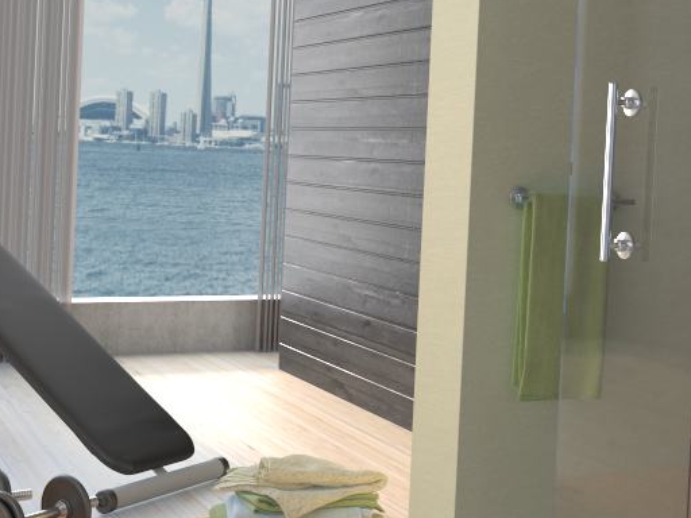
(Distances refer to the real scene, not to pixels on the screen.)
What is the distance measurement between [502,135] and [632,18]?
1.68 feet

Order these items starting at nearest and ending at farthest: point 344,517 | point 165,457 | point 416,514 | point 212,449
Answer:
point 416,514
point 344,517
point 165,457
point 212,449

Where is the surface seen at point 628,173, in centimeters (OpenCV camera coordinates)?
(48, -14, 198)

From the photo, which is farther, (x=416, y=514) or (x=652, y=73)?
(x=416, y=514)

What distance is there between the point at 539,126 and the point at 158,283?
3380 cm

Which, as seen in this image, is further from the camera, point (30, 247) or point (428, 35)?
point (30, 247)

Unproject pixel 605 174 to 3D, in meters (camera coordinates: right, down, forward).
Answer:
(0.43, -0.14, 1.95)

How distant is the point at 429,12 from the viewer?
4411 millimetres

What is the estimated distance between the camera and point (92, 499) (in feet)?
10.6

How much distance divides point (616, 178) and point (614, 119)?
0.12 meters

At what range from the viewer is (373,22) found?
485cm

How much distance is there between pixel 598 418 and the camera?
6.74 feet

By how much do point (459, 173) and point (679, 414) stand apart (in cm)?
78

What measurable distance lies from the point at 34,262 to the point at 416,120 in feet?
7.06

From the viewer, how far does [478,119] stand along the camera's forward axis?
7.86 ft

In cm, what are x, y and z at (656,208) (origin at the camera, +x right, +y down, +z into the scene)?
(51, -8, 191)

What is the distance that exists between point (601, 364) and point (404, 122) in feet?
8.72

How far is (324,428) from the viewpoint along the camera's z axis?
4558 mm

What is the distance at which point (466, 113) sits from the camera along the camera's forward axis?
242 cm

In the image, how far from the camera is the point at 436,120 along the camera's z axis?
2.53 metres

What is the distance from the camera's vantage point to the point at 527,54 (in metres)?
2.43

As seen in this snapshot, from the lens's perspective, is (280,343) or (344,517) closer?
(344,517)

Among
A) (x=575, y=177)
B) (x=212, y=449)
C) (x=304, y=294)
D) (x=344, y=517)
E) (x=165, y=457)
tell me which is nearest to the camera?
(x=575, y=177)
